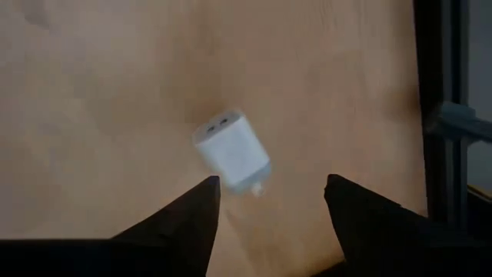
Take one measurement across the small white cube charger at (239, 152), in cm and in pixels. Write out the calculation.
Actual size ≈ 2.7 cm
Endpoints: (218, 168), (258, 139)
Size in the image = sqrt((258 - 218)^2 + (168 - 139)^2) = 49 px
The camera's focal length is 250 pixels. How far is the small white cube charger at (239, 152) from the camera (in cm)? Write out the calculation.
Depth = focal length * actual size / size in the image = 250 * 2.7 / 49 = 13.8 cm
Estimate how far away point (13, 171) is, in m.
0.14
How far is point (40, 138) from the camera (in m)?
0.14
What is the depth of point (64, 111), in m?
0.14
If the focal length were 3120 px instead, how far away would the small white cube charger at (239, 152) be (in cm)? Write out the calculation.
Depth = focal length * actual size / size in the image = 3120 * 2.7 / 49 = 171.9 cm
